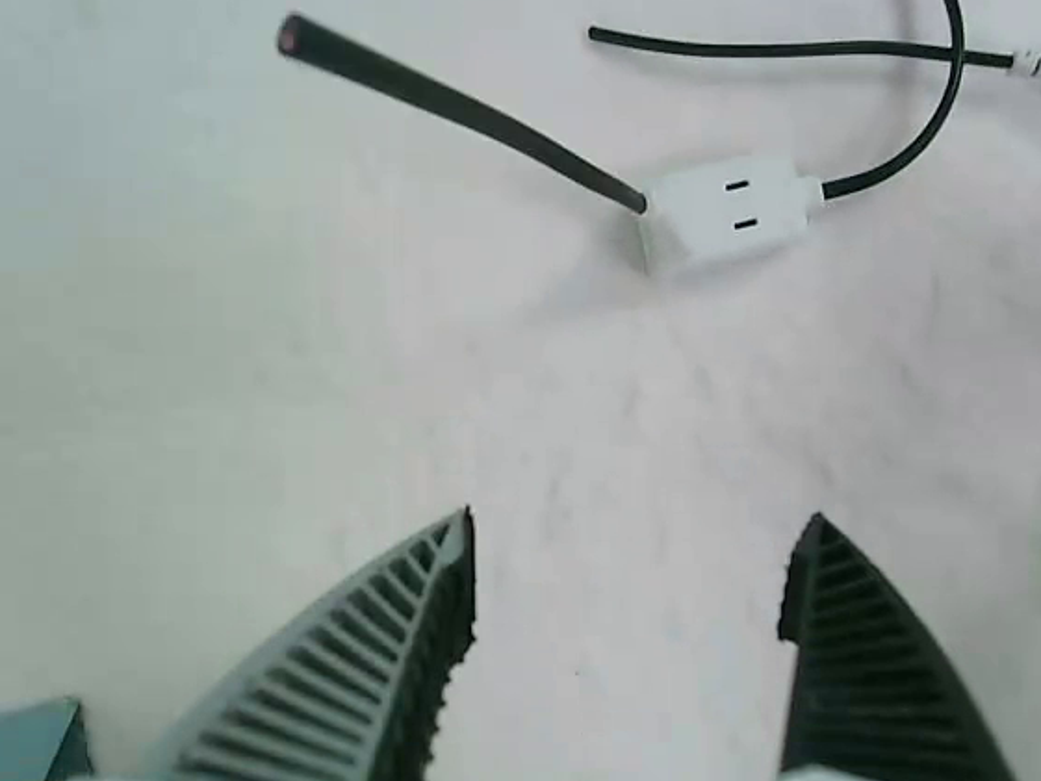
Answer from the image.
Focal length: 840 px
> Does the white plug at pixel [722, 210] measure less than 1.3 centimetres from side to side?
Nope.
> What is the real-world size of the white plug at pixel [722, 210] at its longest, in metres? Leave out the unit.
0.057
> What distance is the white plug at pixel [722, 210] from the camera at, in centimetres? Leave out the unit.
26.7
